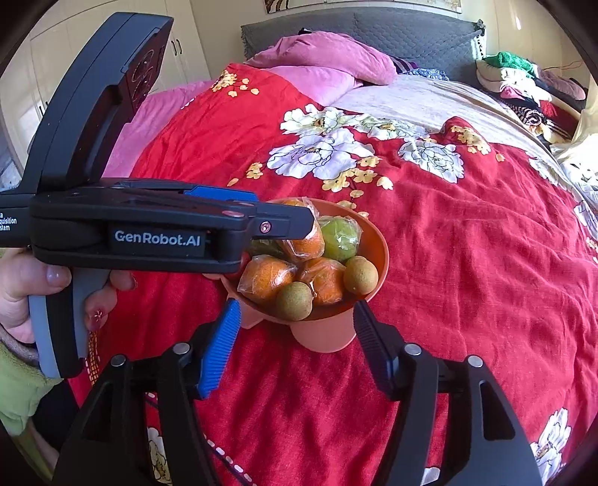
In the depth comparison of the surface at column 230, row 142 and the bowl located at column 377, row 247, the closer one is the bowl located at column 377, row 247.
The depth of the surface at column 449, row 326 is 134 millimetres.
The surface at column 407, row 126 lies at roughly 387 millimetres from the camera.
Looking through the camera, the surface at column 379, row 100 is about 576 millimetres away.
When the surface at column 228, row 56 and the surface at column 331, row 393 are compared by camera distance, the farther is the surface at column 228, row 56.
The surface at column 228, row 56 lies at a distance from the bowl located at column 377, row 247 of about 2720 millimetres.
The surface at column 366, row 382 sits 123 millimetres from the camera.
